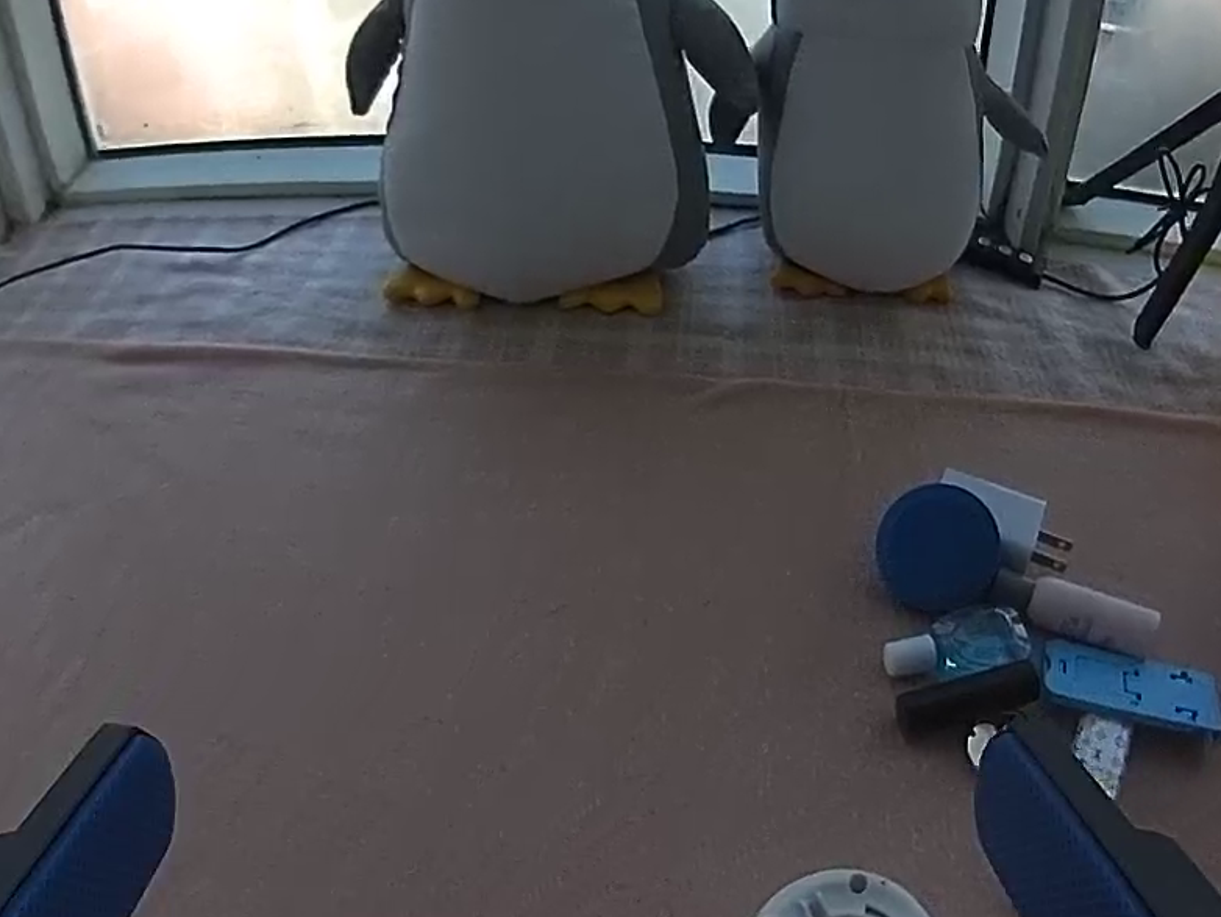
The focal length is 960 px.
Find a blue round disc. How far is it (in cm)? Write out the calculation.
Pixel: (936, 550)
Opposite edges: (919, 484), (953, 610)
Span in the image = √((953 − 919)² + (610 − 484)²) = 131 px
Real span ≈ 5.0 cm
Depth = focal length × real span / span in the image = 960 × 5.0 / 131 = 36.6 cm
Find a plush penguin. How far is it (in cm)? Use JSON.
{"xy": [545, 163], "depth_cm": 46.2}
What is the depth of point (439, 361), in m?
0.475
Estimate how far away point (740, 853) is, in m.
0.284
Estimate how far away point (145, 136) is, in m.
0.646
